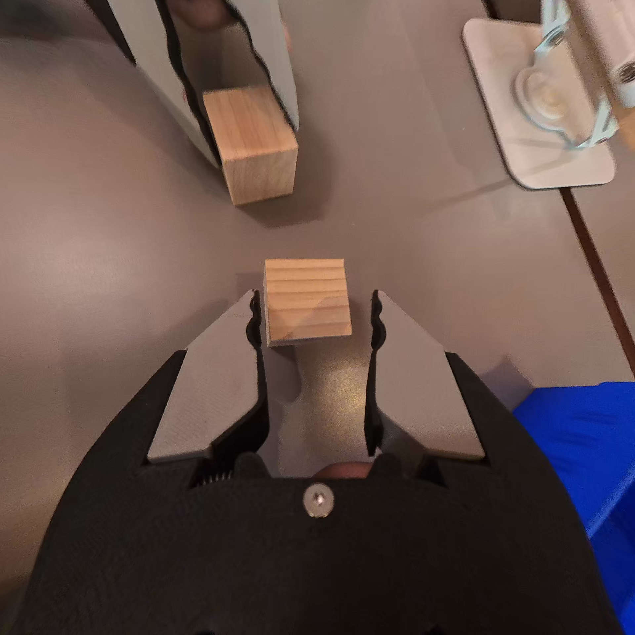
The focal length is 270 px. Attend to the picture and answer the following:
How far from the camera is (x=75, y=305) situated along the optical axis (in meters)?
0.18

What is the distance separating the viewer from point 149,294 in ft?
0.63

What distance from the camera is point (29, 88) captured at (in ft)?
0.66

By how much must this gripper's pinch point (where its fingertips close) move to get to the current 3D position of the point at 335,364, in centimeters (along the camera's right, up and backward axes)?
(1.5, -5.2, -6.1)

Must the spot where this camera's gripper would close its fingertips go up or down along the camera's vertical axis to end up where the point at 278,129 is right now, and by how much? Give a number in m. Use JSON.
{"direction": "up", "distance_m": 0.111}

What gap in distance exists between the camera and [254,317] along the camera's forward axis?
11.0cm

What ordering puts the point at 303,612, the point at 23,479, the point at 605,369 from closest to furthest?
the point at 303,612, the point at 23,479, the point at 605,369

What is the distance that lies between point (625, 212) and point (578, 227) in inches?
3.43

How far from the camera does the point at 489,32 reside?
0.33 meters

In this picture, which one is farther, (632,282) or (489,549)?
(632,282)

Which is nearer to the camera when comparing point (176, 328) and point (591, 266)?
point (176, 328)

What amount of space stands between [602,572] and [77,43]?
2.033 feet

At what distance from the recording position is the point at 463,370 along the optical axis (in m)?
0.08

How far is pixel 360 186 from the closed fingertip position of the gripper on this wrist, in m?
0.15

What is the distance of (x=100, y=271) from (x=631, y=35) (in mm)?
397

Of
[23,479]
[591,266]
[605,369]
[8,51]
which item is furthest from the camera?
[591,266]

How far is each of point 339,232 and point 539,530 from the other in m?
0.22

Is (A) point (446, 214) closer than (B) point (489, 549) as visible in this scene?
No

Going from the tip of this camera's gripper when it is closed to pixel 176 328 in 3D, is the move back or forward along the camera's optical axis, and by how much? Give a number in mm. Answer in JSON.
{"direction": "forward", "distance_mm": 40}

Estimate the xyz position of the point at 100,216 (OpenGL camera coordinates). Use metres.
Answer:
(-0.158, 0.074, -0.195)

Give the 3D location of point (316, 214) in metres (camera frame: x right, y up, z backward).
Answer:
(-0.001, 0.090, -0.234)

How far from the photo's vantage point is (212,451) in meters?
0.06

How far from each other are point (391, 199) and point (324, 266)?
134 millimetres

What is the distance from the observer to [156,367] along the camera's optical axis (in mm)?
185

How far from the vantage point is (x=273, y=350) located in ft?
0.67

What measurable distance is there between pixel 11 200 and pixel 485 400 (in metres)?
0.30

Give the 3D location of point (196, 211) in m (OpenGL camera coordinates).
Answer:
(-0.096, 0.084, -0.211)
